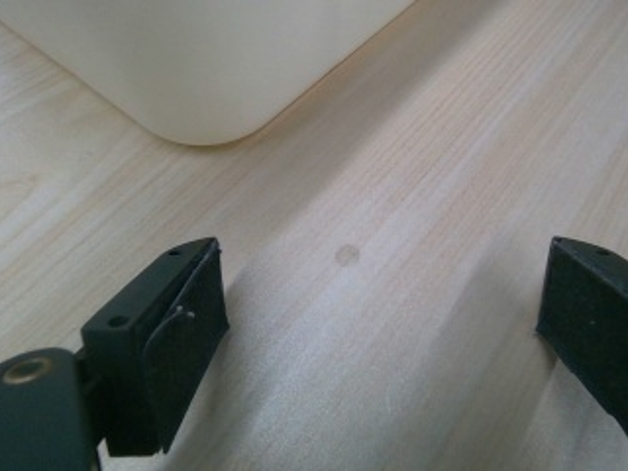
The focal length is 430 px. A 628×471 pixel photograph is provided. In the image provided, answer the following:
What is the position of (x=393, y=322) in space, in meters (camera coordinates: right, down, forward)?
(0.020, 0.021, 0.104)

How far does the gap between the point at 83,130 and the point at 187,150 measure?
0.04 m

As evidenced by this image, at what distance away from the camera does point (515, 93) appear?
0.14m

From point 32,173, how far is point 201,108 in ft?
0.19

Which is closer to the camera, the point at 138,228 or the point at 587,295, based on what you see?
the point at 587,295

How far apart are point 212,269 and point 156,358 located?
25 mm

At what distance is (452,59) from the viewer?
0.15 metres

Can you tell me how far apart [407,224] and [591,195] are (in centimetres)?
5.6

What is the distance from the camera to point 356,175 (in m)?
0.12

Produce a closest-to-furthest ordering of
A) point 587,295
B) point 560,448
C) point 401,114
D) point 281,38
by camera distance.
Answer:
point 587,295 < point 560,448 < point 281,38 < point 401,114

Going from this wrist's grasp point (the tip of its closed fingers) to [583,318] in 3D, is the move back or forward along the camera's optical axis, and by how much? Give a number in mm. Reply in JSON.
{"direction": "back", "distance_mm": 44}

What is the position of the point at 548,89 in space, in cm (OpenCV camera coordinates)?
(8.0, -5.0, 13.9)

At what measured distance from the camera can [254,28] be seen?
102 mm

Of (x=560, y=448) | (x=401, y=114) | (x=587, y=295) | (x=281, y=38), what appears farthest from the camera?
(x=401, y=114)

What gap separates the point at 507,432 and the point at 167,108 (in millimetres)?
116

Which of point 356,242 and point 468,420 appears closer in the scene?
point 468,420

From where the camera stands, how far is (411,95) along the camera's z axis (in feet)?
0.46

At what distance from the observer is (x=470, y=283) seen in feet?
0.35

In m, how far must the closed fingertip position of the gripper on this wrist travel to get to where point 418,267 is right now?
0.01

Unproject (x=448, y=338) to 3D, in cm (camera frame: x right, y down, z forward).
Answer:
(3.3, 2.5, 10.1)

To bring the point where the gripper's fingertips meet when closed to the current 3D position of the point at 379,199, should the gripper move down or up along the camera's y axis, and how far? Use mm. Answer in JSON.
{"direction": "up", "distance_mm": 18}

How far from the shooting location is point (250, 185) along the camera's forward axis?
0.410 feet

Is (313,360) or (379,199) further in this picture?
(379,199)

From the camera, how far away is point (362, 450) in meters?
0.09

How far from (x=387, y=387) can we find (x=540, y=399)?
35mm

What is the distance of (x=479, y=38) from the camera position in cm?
15.2

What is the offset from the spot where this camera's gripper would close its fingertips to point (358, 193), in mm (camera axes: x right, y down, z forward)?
(-4, -20, 10)
